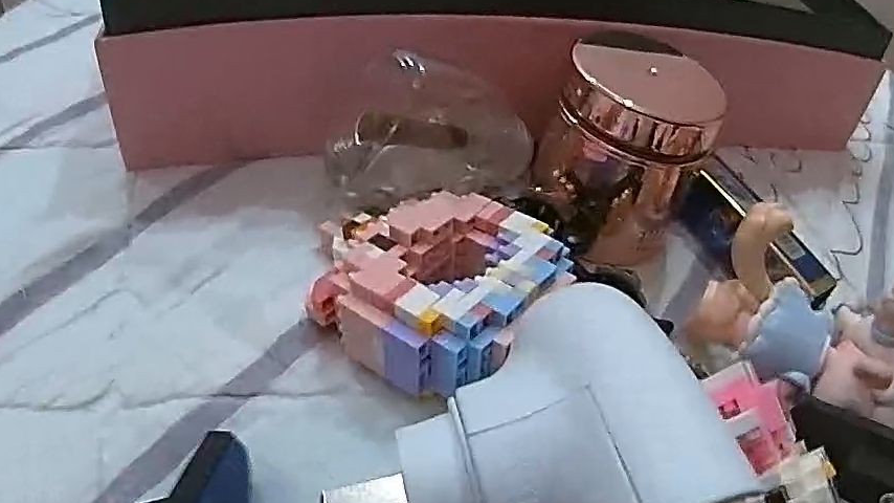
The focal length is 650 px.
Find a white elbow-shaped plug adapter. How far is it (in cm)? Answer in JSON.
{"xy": [568, 423], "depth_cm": 9.5}
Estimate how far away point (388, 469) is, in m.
0.126
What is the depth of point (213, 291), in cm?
15.2
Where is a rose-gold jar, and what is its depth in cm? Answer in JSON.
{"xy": [631, 140], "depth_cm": 14.8}
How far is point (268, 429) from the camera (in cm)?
12.9
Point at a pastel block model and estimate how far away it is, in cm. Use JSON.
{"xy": [443, 287], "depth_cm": 13.4}
